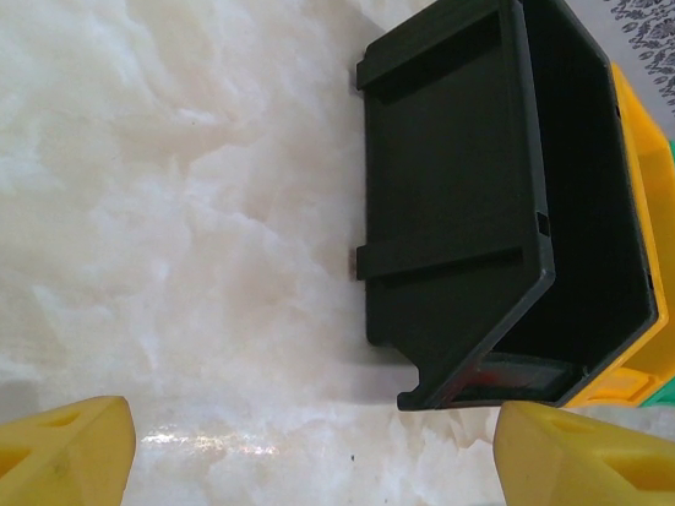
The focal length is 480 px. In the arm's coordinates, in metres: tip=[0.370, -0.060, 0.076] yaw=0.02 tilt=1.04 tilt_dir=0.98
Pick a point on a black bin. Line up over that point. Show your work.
Black bin: at (502, 262)
Where the gripper would land: (163, 419)
Gap right in the image ~ 0.075 m
Gap up in the image ~ 0.048 m
Image right, in the arm's axes = (cos(yaw), sin(yaw)) = (cos(0.02), sin(0.02)) = (1.000, 0.020)
Image up, in the arm's axes = (-sin(yaw), cos(yaw)) = (-0.020, 1.000)
Move = gap right * image right + gap up * image up = 0.075 * (1.000, 0.020) + 0.048 * (-0.020, 1.000) = (0.074, 0.050) m
New position = tip + move = (0.370, -0.060) + (0.074, 0.050) = (0.444, -0.010) m
Length of the move = sqrt(0.074**2 + 0.050**2) = 0.089 m
Lined up to begin with (within 0.02 m)? 0.089 >= 0.02, so no
